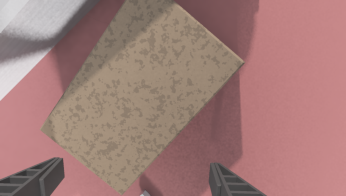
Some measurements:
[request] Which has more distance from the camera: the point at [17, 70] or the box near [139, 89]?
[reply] point at [17, 70]
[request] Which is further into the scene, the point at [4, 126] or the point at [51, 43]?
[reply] point at [4, 126]
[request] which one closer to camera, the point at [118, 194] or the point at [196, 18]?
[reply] point at [196, 18]
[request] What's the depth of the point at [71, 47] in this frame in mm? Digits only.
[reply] 128
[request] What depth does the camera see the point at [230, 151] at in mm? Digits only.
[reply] 129
